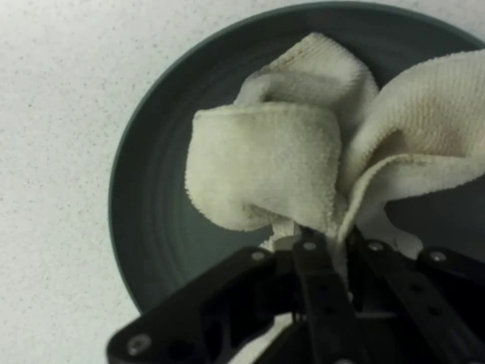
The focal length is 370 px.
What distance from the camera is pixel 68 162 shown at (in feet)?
0.88

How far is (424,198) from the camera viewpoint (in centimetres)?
21.1

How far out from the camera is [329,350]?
0.07 metres

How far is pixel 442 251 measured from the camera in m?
0.12

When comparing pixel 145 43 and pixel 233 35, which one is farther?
pixel 145 43

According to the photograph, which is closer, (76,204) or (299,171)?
(299,171)

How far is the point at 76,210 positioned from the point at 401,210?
226 millimetres

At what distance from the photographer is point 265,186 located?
0.15 metres

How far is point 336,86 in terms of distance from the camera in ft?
0.60

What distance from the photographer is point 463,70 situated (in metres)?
0.13

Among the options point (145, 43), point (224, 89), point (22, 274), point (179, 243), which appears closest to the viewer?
point (224, 89)

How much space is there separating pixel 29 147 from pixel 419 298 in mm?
272

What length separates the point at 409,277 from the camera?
101mm

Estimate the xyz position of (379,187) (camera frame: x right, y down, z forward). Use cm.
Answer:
(5.5, 0.2, 14.8)

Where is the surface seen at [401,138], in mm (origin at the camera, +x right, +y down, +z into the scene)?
(62, -17, 144)

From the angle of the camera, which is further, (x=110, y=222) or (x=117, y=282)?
(x=117, y=282)

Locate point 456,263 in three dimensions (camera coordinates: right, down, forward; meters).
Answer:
(0.067, 0.025, 0.114)

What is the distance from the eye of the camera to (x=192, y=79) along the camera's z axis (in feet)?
0.65

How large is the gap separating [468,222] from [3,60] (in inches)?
12.20

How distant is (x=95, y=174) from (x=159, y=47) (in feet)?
0.33

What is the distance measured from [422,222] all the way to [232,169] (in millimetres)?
126

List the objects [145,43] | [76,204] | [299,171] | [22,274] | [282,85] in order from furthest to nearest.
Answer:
1. [22,274]
2. [76,204]
3. [145,43]
4. [282,85]
5. [299,171]

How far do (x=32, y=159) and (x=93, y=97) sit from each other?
0.236ft
